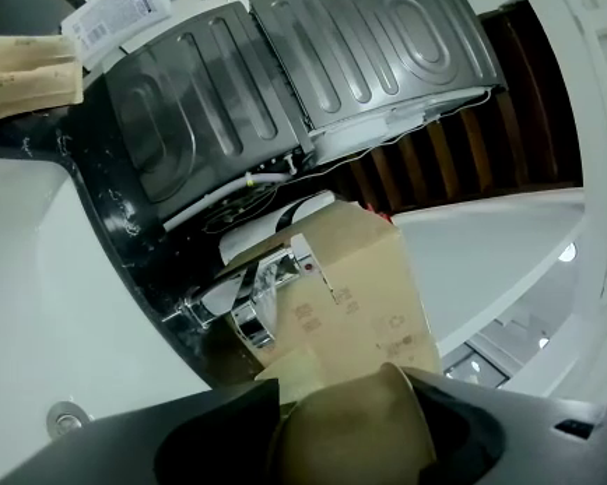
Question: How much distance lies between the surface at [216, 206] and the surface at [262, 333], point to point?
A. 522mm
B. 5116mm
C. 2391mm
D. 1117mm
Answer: A. 522mm

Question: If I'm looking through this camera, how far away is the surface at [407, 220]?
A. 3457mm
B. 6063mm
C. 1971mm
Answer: C. 1971mm

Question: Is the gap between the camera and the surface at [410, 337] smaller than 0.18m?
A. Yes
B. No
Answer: B. No

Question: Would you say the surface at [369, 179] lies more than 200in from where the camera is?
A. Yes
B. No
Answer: B. No

